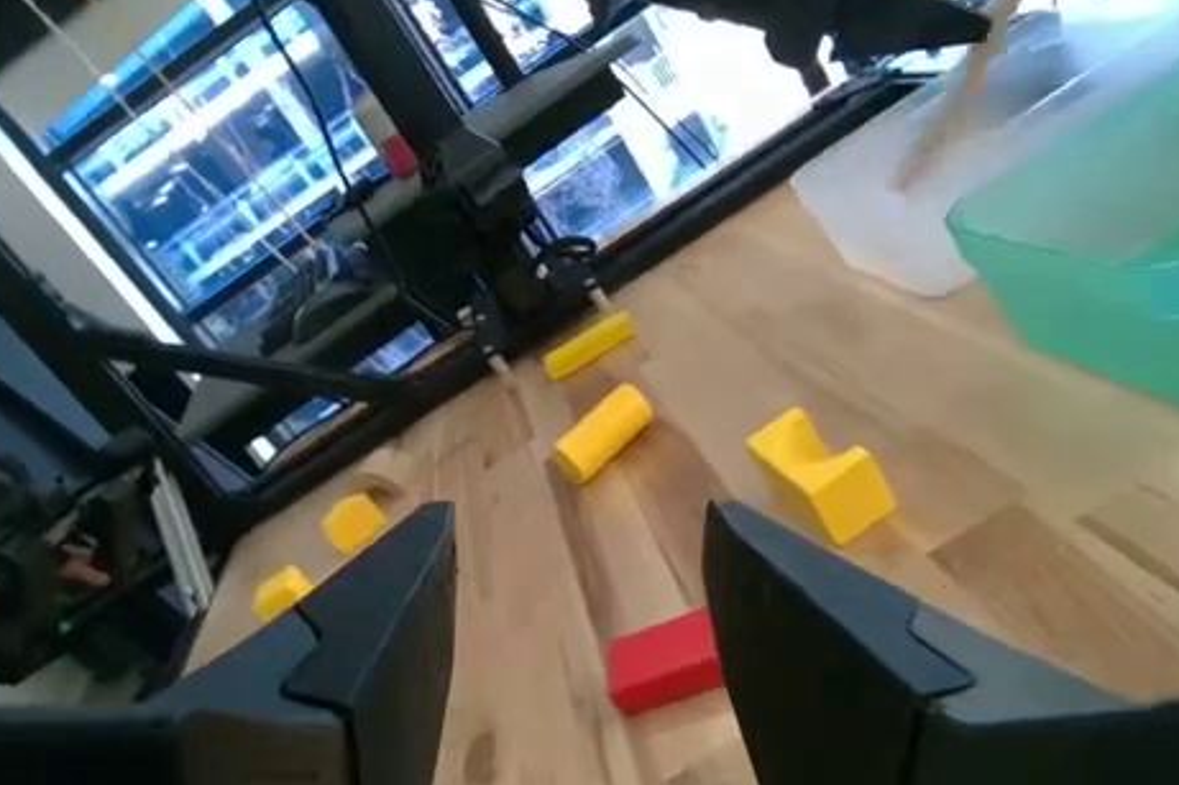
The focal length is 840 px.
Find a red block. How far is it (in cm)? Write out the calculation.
Position in the image: (663, 658)
Edges: (650, 627), (675, 699)
Size in the image = √((675 − 650)² + (699 − 627)²) = 76 px
Actual size ≈ 2.9 cm
Distance from the camera = focal length × actual size ÷ size in the image = 840 × 2.9 ÷ 76 = 32.1 cm
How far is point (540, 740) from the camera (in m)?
0.344
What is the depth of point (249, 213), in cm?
333.0
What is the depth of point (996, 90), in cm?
51.8
